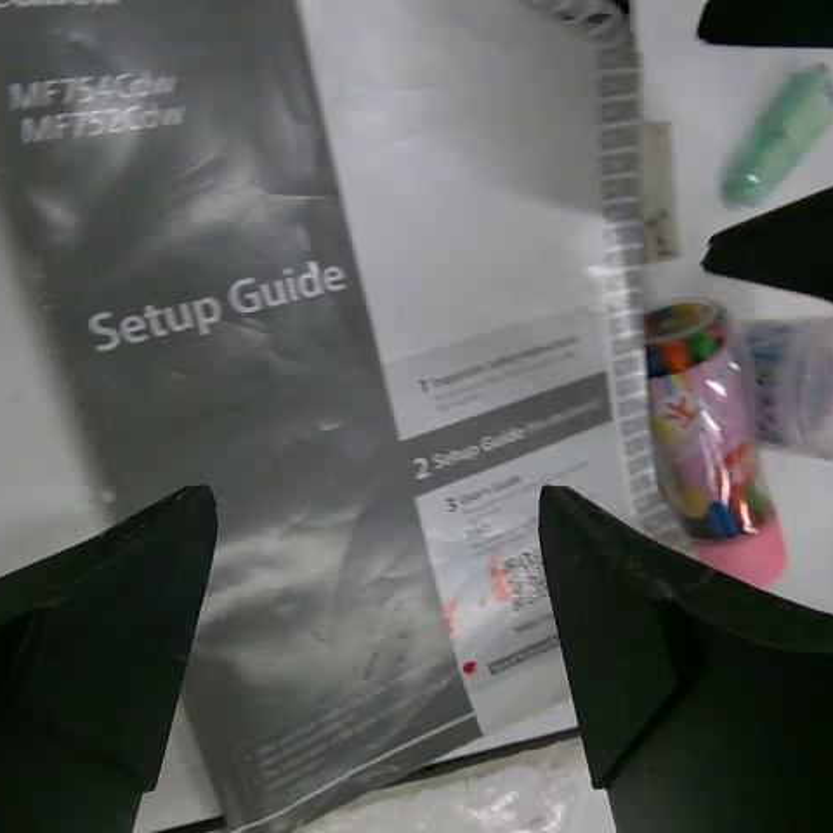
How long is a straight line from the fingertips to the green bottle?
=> 0.293m
